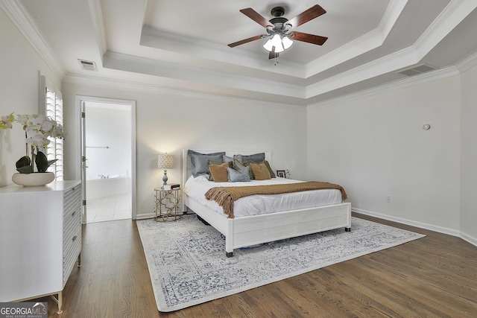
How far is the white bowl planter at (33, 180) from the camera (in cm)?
185.7
